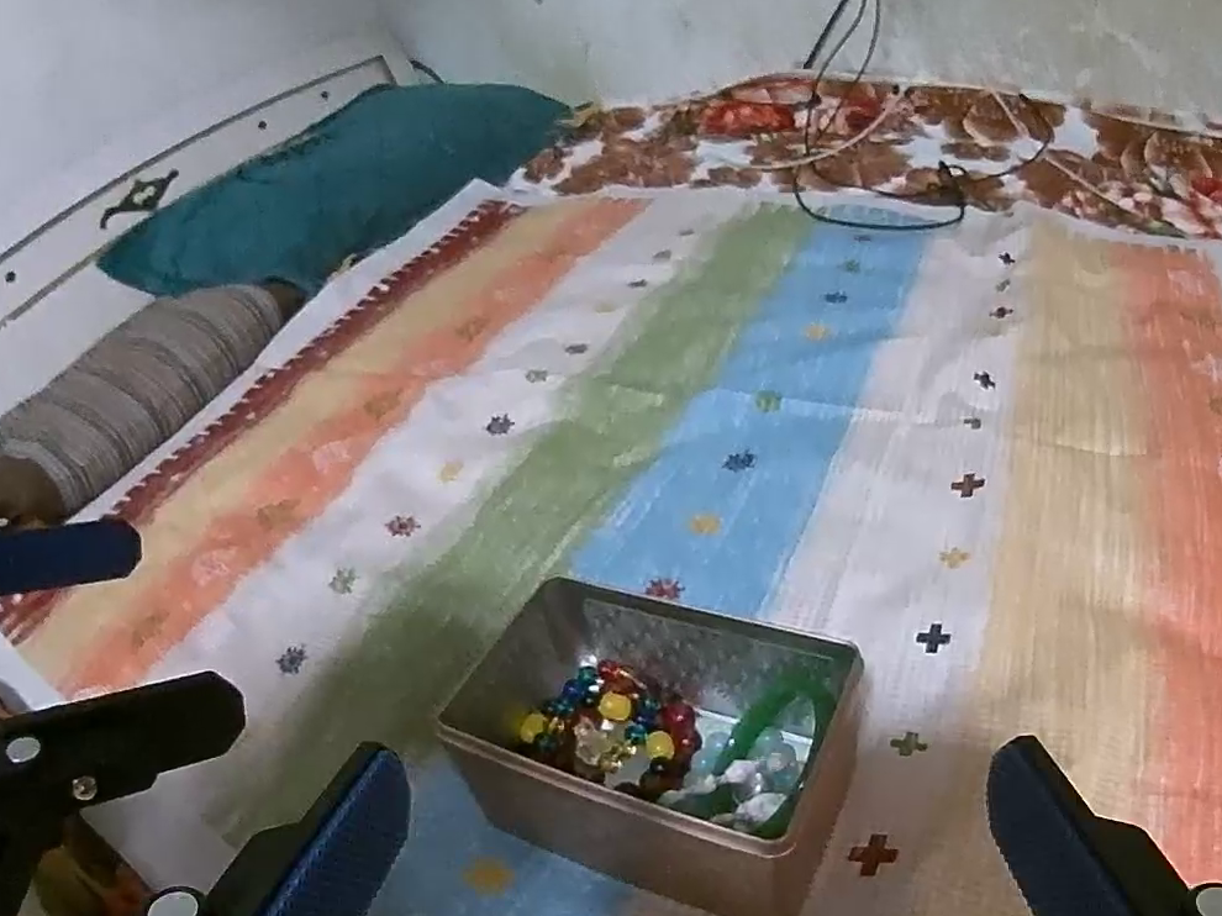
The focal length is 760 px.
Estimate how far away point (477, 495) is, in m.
0.477
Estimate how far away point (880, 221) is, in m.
0.731
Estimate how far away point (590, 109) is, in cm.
109.0
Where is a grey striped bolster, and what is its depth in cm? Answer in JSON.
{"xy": [159, 364], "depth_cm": 62.9}
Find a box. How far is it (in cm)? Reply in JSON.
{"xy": [715, 659], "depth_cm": 31.6}
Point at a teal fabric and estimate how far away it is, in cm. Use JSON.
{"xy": [344, 185], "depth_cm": 81.6}
